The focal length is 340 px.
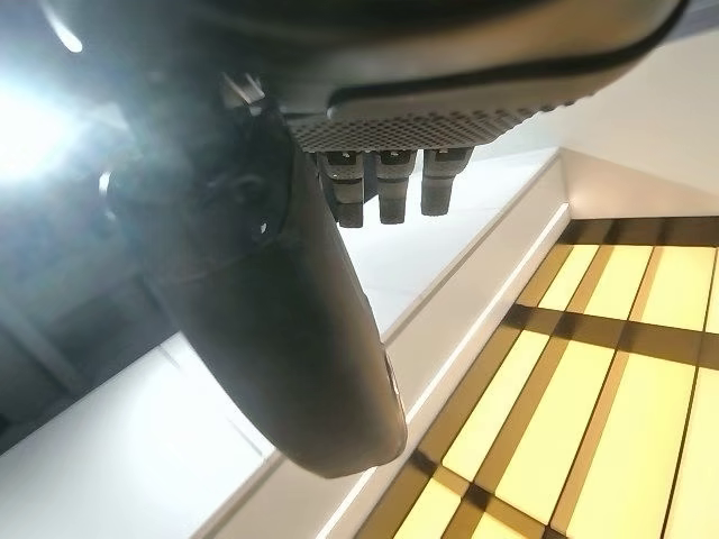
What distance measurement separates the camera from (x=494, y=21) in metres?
0.045

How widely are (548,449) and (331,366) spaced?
245 millimetres

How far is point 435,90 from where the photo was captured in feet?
0.185

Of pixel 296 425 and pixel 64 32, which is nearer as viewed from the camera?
pixel 64 32

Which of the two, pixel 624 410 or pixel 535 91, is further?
pixel 624 410

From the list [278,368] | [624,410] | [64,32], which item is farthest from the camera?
[624,410]

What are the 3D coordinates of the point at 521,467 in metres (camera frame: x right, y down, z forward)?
(0.115, 0.131, 0.240)

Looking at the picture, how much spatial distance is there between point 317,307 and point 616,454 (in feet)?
0.846

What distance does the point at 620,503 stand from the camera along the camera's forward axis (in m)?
0.203

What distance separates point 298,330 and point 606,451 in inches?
10.19

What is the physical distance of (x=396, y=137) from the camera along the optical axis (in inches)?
3.17

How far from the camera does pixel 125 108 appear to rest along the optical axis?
0.047 m

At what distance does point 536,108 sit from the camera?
0.062m

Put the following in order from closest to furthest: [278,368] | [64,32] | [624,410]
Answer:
1. [64,32]
2. [278,368]
3. [624,410]

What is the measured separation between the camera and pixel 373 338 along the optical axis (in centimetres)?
7.6

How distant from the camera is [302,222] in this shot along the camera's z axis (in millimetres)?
55

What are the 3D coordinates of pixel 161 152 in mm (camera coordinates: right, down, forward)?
(-29, -19, 49)

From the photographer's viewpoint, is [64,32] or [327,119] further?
[327,119]

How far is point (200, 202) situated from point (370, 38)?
3.3 cm

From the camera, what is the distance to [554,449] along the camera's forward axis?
240 millimetres

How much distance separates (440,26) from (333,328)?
49 mm

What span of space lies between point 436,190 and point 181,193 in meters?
0.128

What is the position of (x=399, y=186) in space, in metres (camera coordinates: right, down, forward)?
(0.018, -0.042, 0.153)
